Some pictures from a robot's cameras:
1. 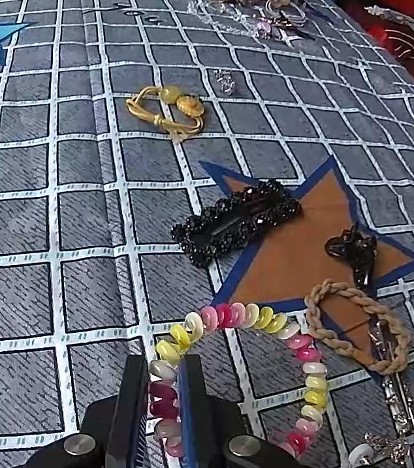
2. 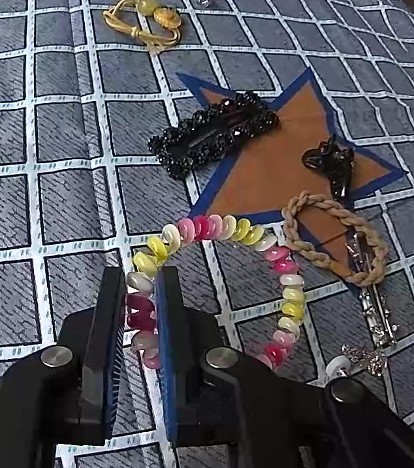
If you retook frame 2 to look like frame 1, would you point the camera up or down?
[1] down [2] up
[2] up
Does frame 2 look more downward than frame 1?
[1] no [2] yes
[2] yes
